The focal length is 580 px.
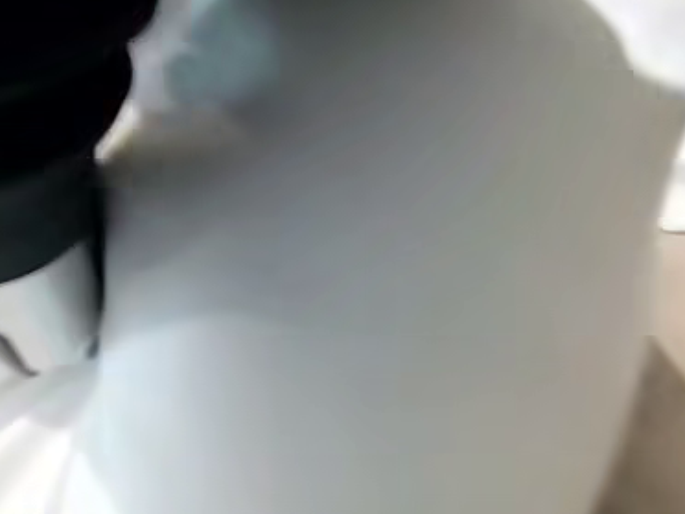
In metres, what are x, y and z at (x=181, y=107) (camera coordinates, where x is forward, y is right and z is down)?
(0.083, -0.024, -0.022)

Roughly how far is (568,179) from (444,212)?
0.03 metres

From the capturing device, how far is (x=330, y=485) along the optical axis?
3.80 inches

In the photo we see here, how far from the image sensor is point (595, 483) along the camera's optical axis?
0.13 m

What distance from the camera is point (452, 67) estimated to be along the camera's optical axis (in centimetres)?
8.7

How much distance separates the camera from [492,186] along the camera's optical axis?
0.10 meters

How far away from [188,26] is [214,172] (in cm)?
2.2

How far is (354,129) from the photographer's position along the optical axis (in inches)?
3.39

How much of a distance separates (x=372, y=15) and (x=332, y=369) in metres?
0.05

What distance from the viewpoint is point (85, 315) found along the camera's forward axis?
97 millimetres

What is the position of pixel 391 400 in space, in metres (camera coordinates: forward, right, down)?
(0.096, 0.007, 0.023)

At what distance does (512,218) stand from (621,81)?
1.25 inches

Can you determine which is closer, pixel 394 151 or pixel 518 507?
pixel 394 151

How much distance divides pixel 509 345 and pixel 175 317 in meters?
0.06

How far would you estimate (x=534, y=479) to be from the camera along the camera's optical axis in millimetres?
117

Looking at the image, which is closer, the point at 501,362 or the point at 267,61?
the point at 267,61

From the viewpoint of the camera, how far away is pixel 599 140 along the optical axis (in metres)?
0.11

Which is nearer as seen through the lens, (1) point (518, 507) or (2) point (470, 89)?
(2) point (470, 89)

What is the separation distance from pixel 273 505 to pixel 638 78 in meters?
0.10

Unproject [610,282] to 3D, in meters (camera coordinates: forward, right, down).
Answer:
(0.116, 0.048, 0.004)

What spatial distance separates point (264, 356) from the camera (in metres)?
0.09
